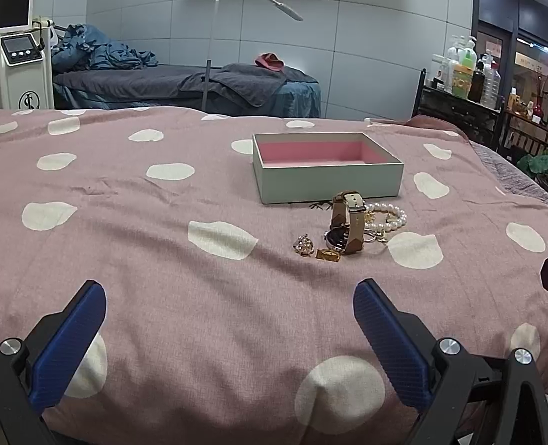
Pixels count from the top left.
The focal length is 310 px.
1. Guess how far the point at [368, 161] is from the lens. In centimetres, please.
About 50.3 centimetres.
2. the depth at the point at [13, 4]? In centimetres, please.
Looks like 81.3 centimetres.
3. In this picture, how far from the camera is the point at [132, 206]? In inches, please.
That's 12.6 inches.
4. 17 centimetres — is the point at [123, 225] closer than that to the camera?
No.
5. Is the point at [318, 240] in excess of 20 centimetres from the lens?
Yes.
